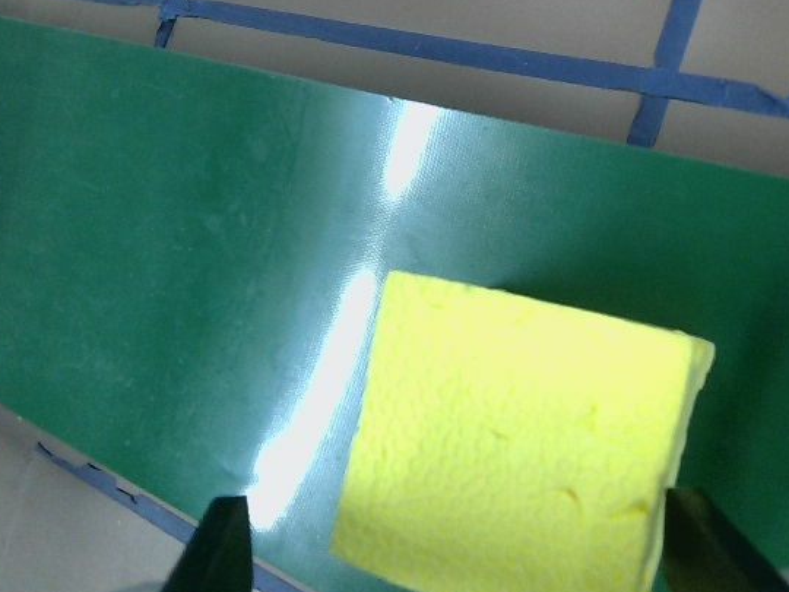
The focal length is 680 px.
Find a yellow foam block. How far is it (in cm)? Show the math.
Position in the image: (516, 453)
Opposite edges: (359, 424), (664, 493)
Span in pixels = sqrt((664 - 359)**2 + (493 - 424)**2) = 313 px
Actual span ~ 6.4 cm
Depth = focal length * actual span / span in pixels = 680 * 6.4 / 313 = 13.9 cm
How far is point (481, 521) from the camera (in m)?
0.14
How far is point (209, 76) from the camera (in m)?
0.24
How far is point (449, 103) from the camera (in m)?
0.28
